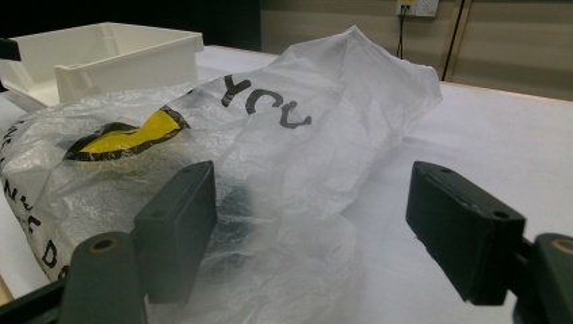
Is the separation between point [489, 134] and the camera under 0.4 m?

yep

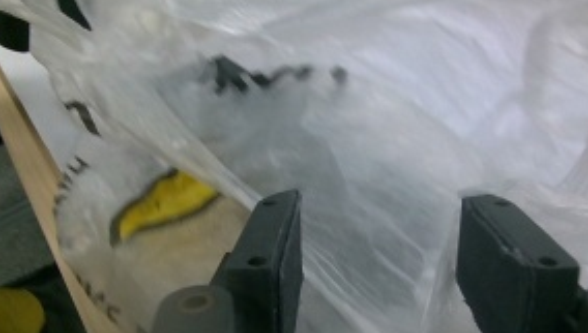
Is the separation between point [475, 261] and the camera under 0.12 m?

yep

